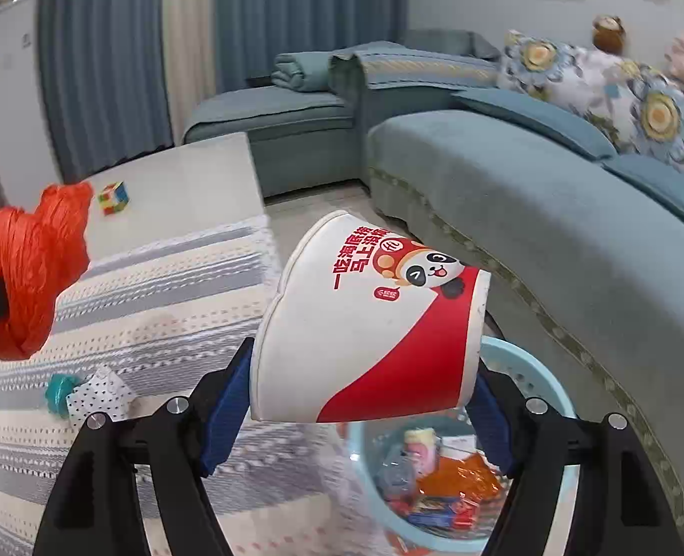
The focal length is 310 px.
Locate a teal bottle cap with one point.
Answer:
(62, 392)

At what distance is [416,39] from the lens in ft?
5.322

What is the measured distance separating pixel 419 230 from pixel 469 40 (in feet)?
4.338

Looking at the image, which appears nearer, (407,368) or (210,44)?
(407,368)

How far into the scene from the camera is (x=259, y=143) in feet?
3.652

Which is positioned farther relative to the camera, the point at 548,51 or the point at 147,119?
the point at 147,119

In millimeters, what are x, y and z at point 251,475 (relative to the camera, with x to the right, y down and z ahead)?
(-73, 154, 198)

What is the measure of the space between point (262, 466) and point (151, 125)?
2.291 meters

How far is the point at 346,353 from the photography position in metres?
0.088

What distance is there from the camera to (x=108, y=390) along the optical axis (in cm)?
24.4

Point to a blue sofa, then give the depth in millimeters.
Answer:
(561, 242), 471 millimeters

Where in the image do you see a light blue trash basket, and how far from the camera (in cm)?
(556, 392), 29.4 cm

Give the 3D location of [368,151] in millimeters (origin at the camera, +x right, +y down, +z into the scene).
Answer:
(99, -483, 1111)

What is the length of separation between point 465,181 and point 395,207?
0.428 m

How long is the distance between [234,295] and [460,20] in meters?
2.106

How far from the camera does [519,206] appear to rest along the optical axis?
0.553 meters

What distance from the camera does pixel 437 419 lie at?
0.457 metres

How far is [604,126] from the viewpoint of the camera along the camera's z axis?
65.0 cm

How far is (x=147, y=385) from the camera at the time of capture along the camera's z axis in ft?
0.838
